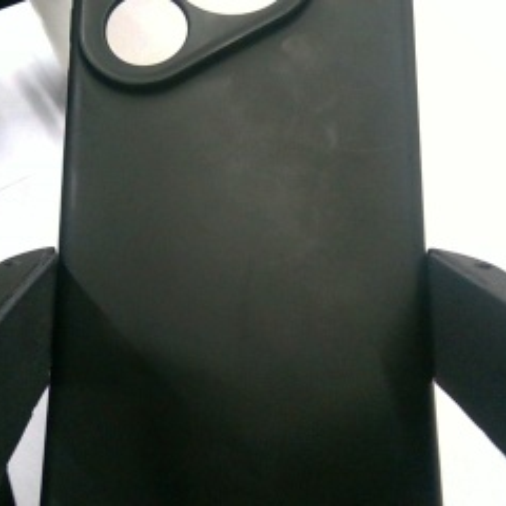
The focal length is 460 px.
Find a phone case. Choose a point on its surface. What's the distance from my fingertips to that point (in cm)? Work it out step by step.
Where the fingertips would meet: at (231, 279), depth ≈ 11.2 cm
Phone case: at (239, 264), depth ≈ 8.0 cm
Ahead = object depth - fingertip depth = 8.0 - 11.2 = -3.2 cm
Right of the fingertips ≈ -0.1 cm
Down from the fingertips ≈ -0.4 cm
Distance = sqrt(ahead^2 + right^2 + down^2) = sqrt((-3.2)^2 + (-0.1)^2 + (-0.4)^2) = 3.2 cm
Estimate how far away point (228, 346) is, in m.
0.079
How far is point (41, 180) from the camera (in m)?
0.306
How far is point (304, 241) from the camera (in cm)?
8.1
